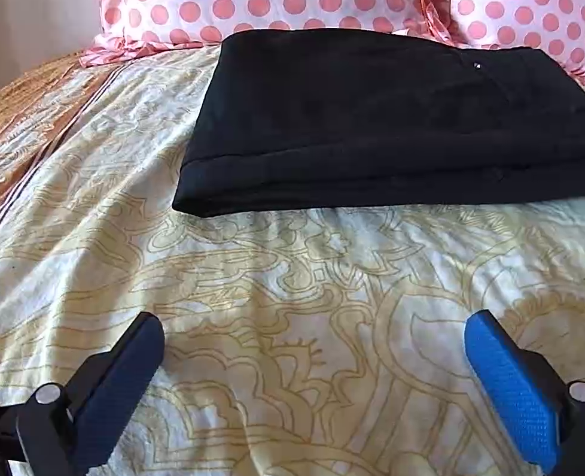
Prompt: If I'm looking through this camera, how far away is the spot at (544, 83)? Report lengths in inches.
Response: 9.9 inches

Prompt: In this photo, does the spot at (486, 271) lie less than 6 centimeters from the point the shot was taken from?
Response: no

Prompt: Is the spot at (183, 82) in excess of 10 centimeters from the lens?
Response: yes

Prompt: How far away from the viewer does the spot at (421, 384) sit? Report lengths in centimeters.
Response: 10.6 centimeters

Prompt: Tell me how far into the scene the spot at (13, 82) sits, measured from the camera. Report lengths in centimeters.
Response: 40.7 centimeters

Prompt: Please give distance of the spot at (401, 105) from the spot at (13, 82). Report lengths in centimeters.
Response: 56.1 centimeters

